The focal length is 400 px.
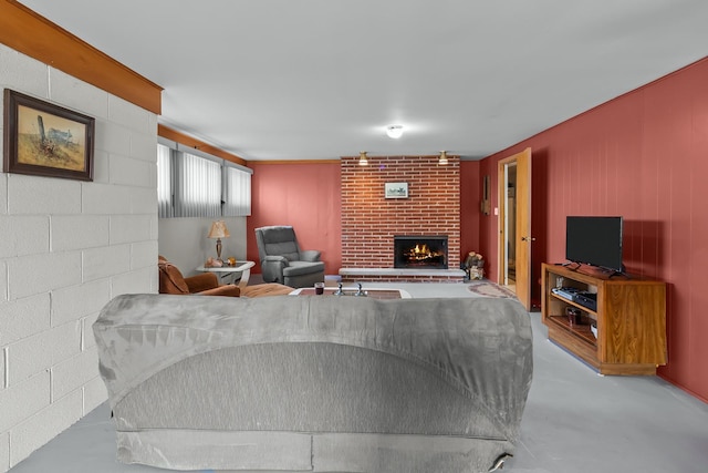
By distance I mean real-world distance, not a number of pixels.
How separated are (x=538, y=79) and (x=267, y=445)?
3.11 metres

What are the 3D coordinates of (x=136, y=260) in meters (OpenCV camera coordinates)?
(-1.59, 0.18, 2.94)

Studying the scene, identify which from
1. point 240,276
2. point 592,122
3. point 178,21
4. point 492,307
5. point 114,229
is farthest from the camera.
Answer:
point 240,276

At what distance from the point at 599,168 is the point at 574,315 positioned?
142 centimetres

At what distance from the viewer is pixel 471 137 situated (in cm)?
546

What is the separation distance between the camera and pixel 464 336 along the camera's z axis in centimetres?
169

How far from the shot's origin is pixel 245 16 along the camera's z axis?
2119mm

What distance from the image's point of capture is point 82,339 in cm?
241

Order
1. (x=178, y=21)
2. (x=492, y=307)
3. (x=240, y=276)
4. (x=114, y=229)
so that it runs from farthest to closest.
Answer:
(x=240, y=276) > (x=114, y=229) > (x=178, y=21) > (x=492, y=307)

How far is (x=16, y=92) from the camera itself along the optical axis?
191cm

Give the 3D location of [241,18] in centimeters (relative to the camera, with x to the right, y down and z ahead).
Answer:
(-60, -117, 214)

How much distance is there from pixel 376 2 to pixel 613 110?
109 inches

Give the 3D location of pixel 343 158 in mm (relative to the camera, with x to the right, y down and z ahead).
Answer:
(-189, -1392, 7199)

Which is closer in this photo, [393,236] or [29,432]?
[29,432]

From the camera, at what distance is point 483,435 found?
1.77 meters

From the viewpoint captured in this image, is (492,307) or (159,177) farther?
(159,177)

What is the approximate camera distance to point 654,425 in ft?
7.68

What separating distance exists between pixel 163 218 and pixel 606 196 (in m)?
4.66

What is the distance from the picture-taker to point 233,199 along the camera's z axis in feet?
22.0

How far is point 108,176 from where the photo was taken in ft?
8.72

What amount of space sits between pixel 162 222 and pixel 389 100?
299 cm

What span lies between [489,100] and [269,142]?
3.16 metres

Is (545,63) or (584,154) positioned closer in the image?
(545,63)
